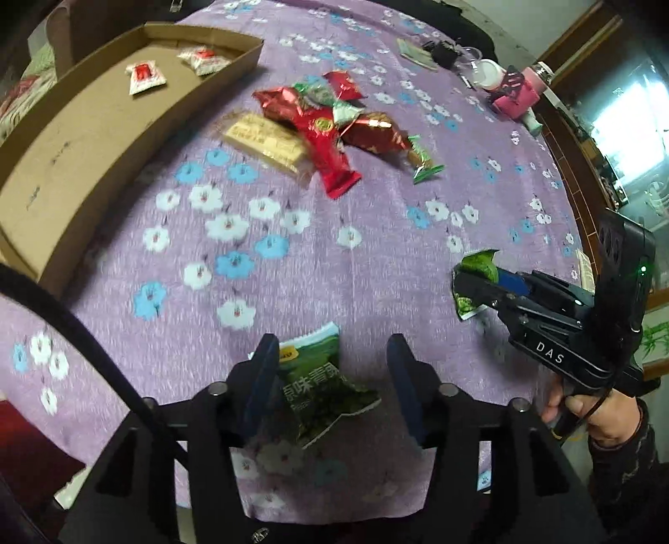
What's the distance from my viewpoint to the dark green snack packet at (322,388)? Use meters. approximately 0.130 m
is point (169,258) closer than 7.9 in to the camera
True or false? true
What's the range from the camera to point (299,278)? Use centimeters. approximately 15.8 cm
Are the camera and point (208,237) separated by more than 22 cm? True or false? false
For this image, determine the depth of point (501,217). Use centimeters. approximately 25.9 cm
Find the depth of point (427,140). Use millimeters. approximately 252 mm
